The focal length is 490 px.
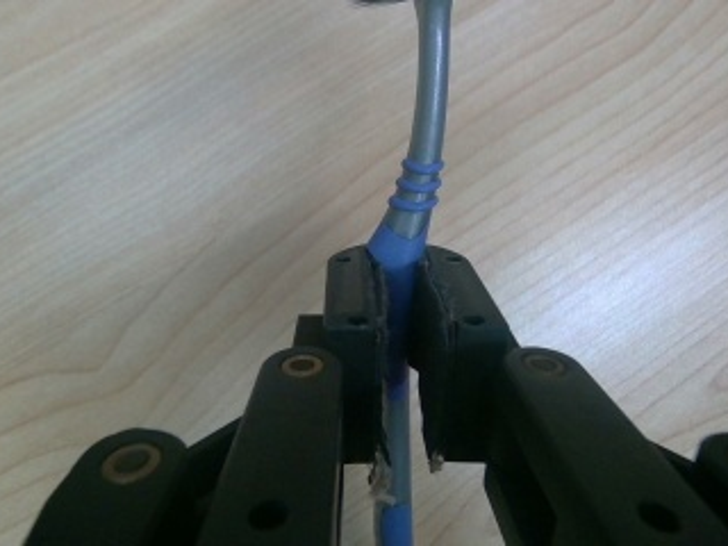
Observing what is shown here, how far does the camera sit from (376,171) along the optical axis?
0.16 metres

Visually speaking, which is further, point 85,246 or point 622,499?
point 85,246

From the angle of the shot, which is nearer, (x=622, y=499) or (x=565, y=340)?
(x=622, y=499)

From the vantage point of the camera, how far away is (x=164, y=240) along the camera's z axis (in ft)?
0.53

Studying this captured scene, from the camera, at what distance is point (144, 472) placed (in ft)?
0.18

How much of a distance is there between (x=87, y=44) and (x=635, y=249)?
0.20 meters

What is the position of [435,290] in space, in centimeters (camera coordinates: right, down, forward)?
(1.3, 0.3, 9.0)

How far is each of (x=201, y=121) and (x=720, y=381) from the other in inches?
7.64

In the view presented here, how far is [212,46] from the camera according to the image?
0.16 m

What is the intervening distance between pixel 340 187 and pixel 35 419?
0.420 feet

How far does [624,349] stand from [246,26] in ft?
0.54

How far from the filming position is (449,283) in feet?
0.30

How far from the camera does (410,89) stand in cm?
16.3

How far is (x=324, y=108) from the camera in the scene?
162mm

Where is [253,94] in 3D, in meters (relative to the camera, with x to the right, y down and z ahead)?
(-0.037, -0.059, 0.161)

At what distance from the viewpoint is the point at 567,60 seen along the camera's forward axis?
0.17 metres

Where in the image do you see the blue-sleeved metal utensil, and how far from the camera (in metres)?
(424, 137), 0.091 metres
